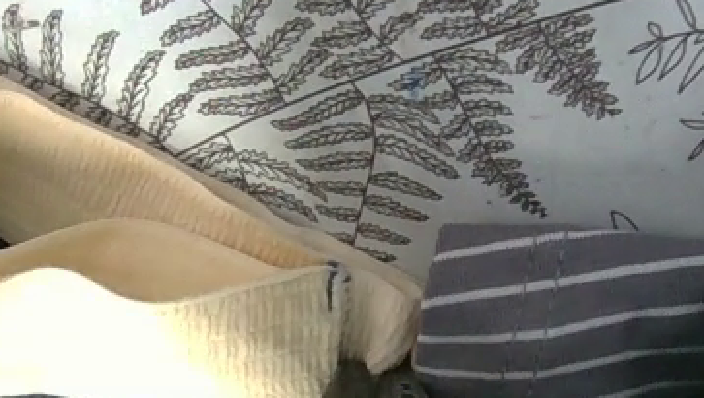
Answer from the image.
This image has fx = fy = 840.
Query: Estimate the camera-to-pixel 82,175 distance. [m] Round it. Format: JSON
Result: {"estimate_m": 0.14}
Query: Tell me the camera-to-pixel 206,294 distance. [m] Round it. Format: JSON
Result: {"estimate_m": 0.13}
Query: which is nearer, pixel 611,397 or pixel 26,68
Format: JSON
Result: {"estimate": "pixel 611,397"}
